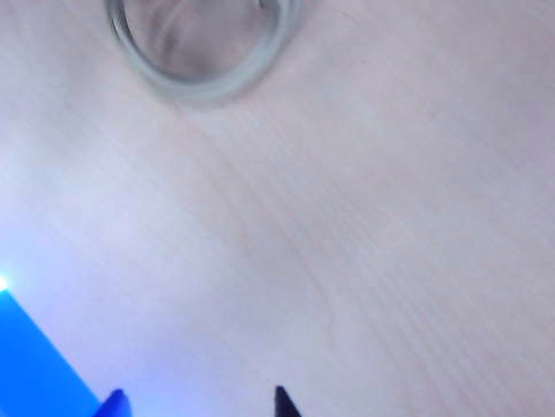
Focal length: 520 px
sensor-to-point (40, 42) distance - 24.1 centimetres.
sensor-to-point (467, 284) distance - 19.3 centimetres.
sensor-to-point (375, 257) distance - 20.2 centimetres.
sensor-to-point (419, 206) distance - 19.6 centimetres.
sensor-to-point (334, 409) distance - 20.9 centimetres.
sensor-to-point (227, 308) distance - 22.0 centimetres.
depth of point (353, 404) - 20.7 centimetres.
